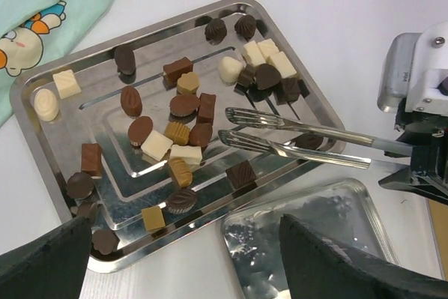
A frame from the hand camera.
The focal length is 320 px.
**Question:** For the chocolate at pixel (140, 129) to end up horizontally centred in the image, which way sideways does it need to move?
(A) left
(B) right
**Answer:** B

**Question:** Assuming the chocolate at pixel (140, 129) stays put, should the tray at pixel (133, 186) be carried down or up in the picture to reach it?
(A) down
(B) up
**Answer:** B

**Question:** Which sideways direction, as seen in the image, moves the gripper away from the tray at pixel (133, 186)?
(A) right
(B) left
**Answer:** A

